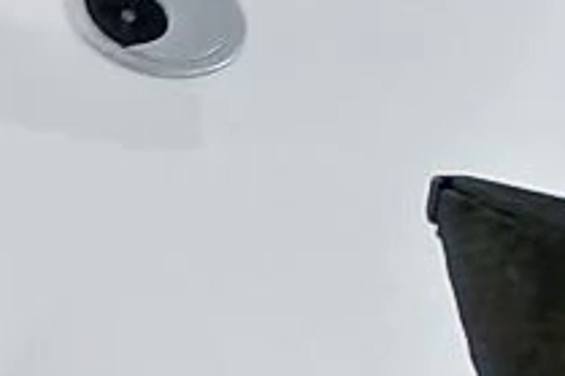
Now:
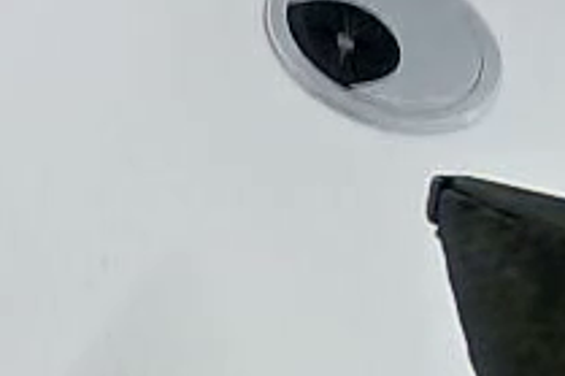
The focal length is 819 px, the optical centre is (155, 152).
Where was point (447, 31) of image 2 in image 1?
[211, 7]
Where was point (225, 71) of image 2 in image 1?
[28, 39]
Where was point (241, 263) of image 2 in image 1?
[29, 176]
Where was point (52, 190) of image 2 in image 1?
out of view
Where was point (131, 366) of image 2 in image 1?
out of view
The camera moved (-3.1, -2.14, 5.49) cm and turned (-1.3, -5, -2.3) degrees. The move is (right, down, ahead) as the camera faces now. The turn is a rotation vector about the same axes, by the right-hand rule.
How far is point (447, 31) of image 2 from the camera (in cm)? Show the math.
Same point in image 1: (211, 7)
Lens distortion: small
Corrected for the turn = (211, 7) rotated by (1.3, 5, 2.3) degrees = (290, -10)
Disparity in x = 290 - 447 = -157 px
Pixels from centre = 290 - 155 = 135 px
Depth = (focal length * move right - pixels from centre * move ahead) / disparity = (819 * (-3.1) - 135 * 5.49) / (-157) = (-2538.9 - 741.15) / (-157) = -3280.05 / (-157) = 20.9 cm
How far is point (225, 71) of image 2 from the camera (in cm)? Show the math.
Same point in image 1: (28, 39)
Lens distortion: small
Corrected for the turn = (28, 39) rotated by (1.3, 5, 2.3) degrees = (105, 18)
Disparity in x = 105 - 225 = -120 px
Pixels from centre = 105 - 155 = -50 px
Depth = (focal length * move right - pixels from centre * move ahead) / disparity = (819 * (-3.1) - (-50) * 5.49) / (-120) = (-2538.9 - (-274.5)) / (-120) = -2264.4 / (-120) = 18.9 cm
